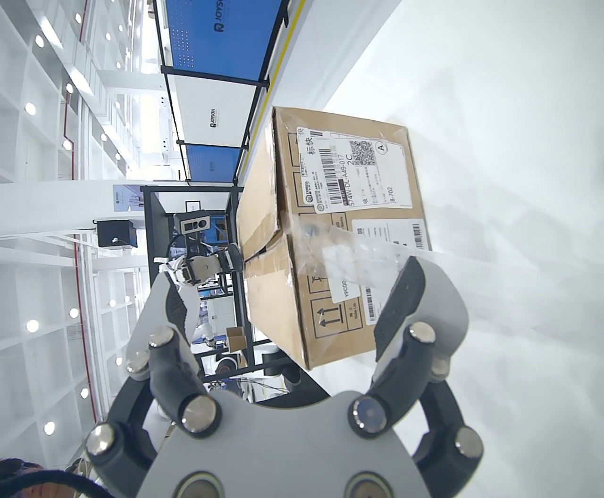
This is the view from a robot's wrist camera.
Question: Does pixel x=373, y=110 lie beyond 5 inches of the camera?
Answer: yes

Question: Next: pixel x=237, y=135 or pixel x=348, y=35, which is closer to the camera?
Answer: pixel x=348, y=35

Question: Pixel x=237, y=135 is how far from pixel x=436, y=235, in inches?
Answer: roughly 139.0 inches

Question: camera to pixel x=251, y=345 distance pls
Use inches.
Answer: roughly 38.6 inches

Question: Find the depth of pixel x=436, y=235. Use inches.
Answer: roughly 9.5 inches

